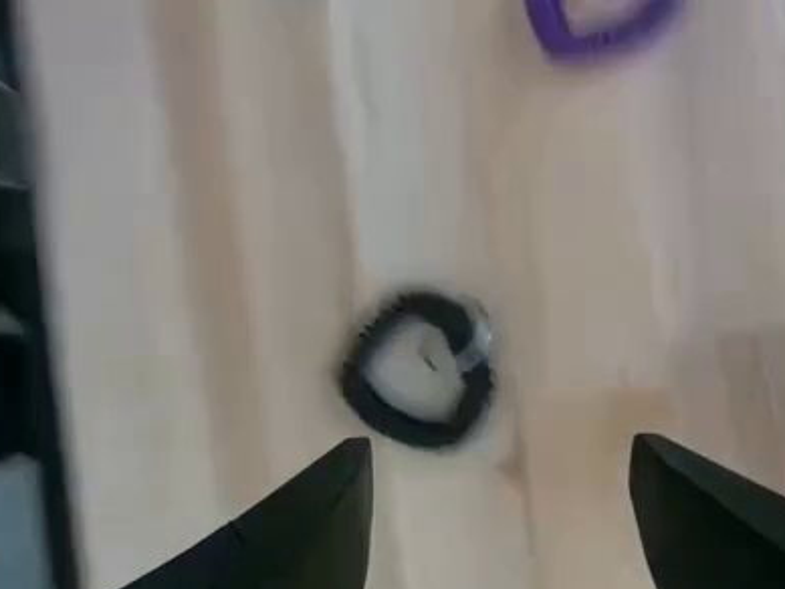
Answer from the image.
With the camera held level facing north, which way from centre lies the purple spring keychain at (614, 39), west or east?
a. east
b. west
a. east
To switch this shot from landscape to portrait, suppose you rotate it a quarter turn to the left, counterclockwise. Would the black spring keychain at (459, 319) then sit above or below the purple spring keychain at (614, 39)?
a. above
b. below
b. below
